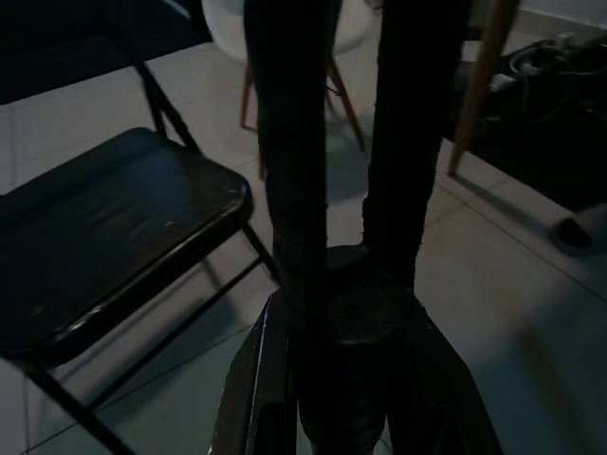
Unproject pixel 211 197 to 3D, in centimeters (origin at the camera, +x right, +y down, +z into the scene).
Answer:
(-13.7, -3.6, 56.3)

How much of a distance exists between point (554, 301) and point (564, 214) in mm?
255

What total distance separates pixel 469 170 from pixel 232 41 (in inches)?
27.98

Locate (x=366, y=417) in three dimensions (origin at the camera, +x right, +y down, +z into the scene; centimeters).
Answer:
(1.2, 3.9, 7.6)

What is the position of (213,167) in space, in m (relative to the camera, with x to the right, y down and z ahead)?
(-0.146, -0.089, 0.619)

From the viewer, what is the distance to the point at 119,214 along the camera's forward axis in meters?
0.558

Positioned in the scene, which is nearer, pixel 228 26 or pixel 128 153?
pixel 128 153

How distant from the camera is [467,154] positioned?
44.42 inches

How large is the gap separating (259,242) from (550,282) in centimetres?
63.2

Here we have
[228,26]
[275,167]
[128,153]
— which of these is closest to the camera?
[275,167]

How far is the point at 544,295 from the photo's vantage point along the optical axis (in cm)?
81.5

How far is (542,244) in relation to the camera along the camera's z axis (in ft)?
2.924

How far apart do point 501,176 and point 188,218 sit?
2.871 feet

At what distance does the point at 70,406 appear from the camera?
1.861ft

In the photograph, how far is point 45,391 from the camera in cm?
54.8

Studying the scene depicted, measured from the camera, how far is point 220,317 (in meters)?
0.843

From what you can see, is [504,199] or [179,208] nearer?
[179,208]

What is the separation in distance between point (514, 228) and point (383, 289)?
38.87 inches

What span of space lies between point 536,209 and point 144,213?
90.5cm

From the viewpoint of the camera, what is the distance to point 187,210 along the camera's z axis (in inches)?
21.57

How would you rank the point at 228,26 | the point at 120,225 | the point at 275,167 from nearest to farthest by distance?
the point at 275,167, the point at 120,225, the point at 228,26

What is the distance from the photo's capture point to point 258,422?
63mm
